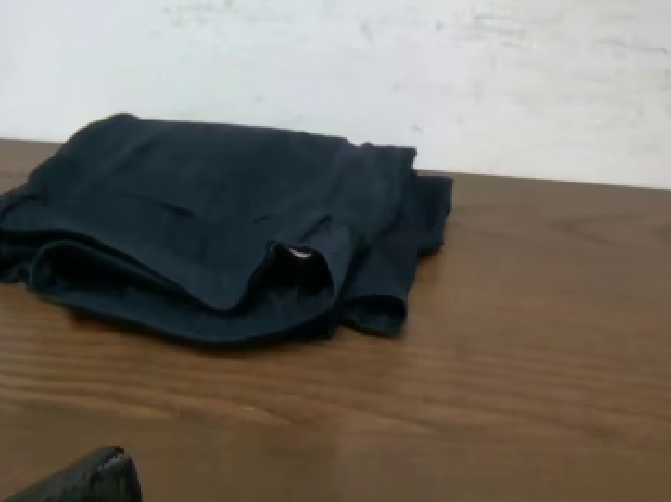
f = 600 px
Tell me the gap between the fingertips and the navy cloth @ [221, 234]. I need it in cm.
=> Approx. 35.3cm
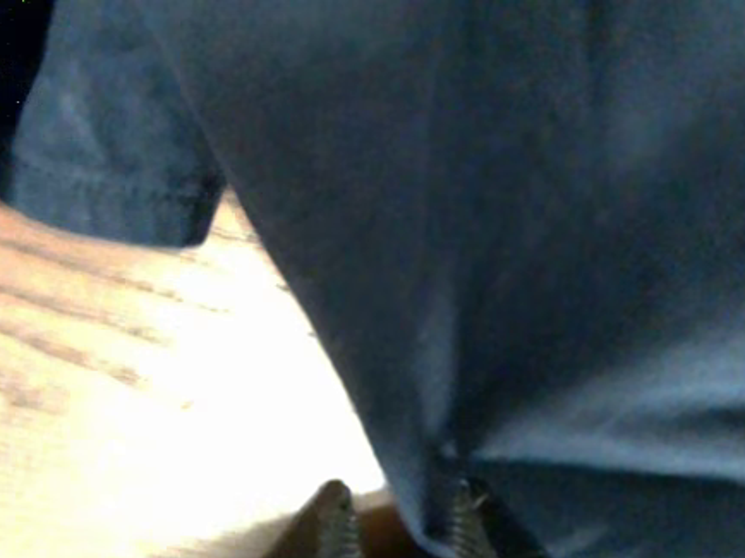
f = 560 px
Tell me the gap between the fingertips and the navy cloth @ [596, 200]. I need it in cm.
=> Approx. 9.0cm
